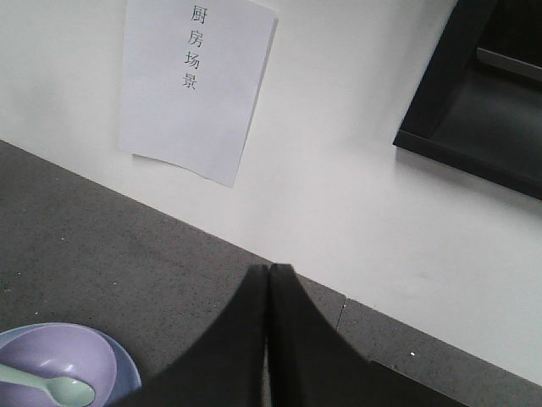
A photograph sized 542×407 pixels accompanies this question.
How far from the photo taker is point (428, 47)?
49.7 cm

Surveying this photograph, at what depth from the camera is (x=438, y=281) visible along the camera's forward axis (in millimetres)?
629

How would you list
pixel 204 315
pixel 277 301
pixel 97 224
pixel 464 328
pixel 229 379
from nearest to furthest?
pixel 229 379
pixel 277 301
pixel 204 315
pixel 464 328
pixel 97 224

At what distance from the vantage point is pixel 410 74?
1.694 feet

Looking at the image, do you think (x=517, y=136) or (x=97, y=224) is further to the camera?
(x=97, y=224)

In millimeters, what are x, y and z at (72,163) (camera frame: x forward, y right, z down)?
(797, -380, -52)

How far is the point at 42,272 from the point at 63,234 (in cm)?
8.5

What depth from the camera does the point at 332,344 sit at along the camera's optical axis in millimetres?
77

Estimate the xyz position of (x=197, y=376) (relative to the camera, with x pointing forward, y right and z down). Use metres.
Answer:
(0.065, -0.012, 0.029)

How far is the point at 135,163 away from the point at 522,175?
0.586m

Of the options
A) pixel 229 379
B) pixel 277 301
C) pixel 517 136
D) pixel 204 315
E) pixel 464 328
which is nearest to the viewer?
pixel 229 379

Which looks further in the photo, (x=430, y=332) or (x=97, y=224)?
(x=97, y=224)

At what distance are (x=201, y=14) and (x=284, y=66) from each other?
0.441 feet

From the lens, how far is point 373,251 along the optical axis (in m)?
0.649

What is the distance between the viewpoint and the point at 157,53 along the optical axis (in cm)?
61.4

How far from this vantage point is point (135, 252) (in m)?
0.679

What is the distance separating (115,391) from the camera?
0.445 metres

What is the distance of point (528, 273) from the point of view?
0.571 m

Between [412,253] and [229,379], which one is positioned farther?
[412,253]

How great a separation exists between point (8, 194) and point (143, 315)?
1.156ft

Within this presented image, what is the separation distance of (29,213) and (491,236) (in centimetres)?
70.6

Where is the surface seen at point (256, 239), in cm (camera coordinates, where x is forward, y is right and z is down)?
(72.4, -3.0, 8.4)
